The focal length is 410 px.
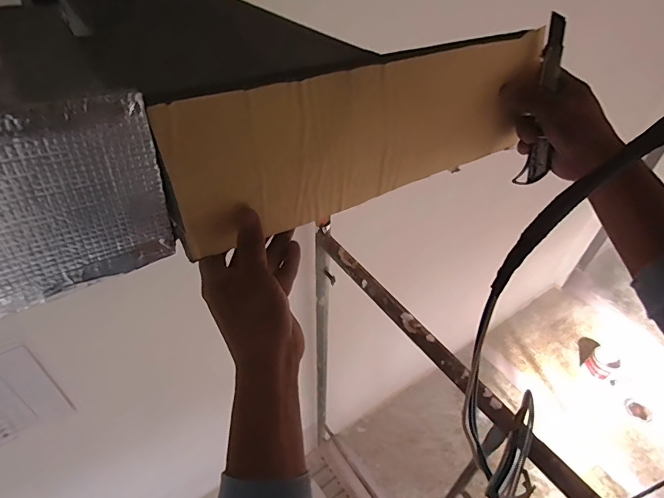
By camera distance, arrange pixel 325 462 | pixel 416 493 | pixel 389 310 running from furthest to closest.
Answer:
pixel 416 493 > pixel 325 462 > pixel 389 310

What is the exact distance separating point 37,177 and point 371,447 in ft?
7.308

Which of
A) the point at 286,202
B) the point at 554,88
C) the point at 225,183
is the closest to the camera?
the point at 225,183

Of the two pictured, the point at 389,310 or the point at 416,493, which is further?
the point at 416,493

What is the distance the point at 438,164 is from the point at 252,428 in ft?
1.088

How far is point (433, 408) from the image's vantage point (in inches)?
89.57

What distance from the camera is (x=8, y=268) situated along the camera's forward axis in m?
0.278

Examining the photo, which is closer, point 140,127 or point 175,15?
point 140,127

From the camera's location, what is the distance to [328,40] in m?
0.414

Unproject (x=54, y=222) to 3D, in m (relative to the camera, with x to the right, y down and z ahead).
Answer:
(-0.187, -0.018, 0.278)

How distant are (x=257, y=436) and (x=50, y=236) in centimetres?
20.5

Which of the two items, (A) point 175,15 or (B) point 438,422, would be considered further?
(B) point 438,422

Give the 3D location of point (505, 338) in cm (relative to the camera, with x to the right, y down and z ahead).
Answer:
(108.1, 55.9, 258.0)

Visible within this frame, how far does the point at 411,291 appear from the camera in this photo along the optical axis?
152.0 centimetres

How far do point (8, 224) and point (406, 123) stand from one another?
333mm

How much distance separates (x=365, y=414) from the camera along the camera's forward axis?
226.3 centimetres

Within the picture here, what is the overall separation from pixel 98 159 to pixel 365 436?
2.215 meters

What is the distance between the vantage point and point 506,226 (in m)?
1.258

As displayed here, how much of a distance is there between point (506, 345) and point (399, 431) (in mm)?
892

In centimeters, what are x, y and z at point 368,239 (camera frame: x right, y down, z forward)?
(13.4, -3.4, 149.8)

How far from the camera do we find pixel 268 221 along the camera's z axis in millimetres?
372

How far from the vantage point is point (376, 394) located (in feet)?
7.564

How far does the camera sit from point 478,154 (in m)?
0.499
